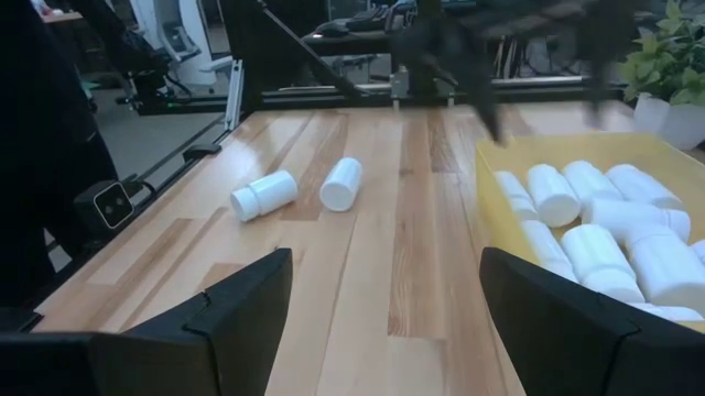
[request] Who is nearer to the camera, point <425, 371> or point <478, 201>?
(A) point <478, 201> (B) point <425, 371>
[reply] (B) point <425, 371>
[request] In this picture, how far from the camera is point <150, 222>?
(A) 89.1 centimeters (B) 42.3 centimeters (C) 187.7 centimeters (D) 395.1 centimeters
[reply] (B) 42.3 centimeters
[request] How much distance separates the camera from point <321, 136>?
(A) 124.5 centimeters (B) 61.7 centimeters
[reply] (B) 61.7 centimeters
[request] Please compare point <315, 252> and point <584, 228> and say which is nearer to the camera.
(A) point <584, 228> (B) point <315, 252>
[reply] (A) point <584, 228>
